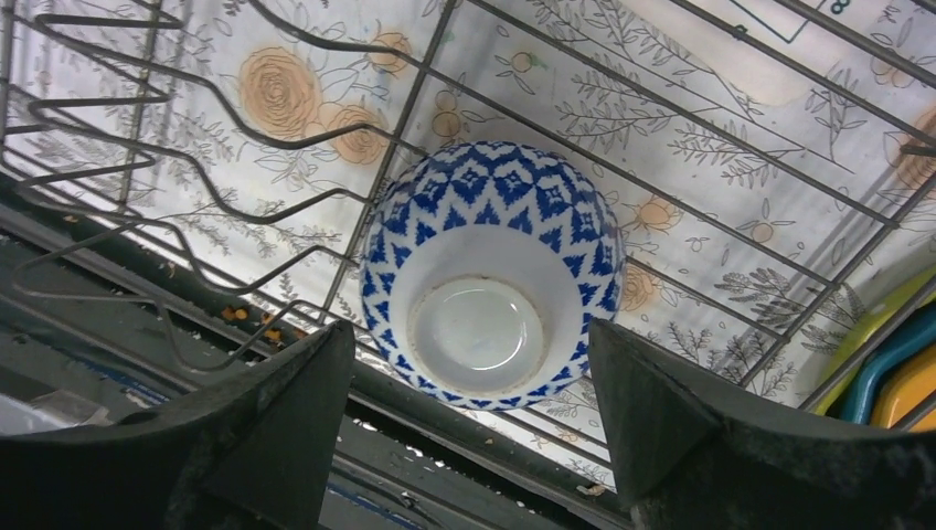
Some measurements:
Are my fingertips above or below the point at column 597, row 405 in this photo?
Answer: Above.
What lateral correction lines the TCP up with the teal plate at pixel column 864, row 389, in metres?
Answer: Right: 0.165 metres.
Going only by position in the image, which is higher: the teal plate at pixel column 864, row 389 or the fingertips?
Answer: The fingertips.
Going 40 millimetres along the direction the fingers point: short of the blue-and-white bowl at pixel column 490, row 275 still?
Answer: No.
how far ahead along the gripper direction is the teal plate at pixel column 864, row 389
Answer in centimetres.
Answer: 0.7 centimetres.
